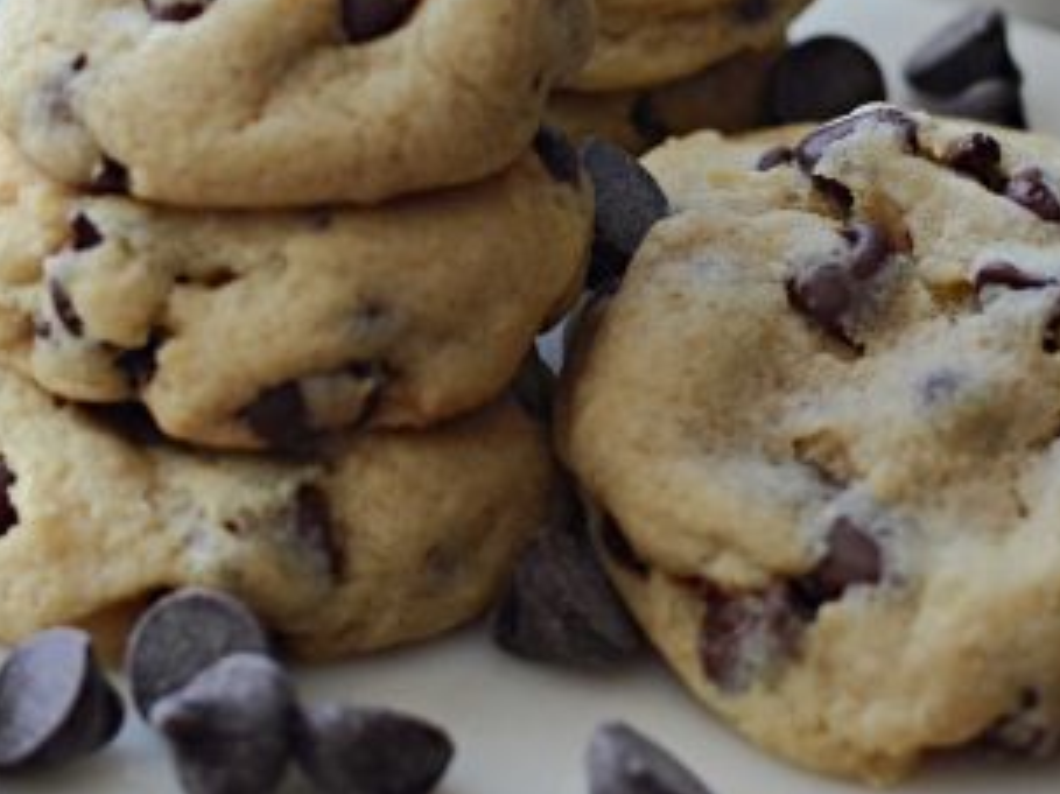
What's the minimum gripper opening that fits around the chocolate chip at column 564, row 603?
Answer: 1.2 centimeters
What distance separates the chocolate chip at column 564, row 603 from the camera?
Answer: 39.3 centimeters
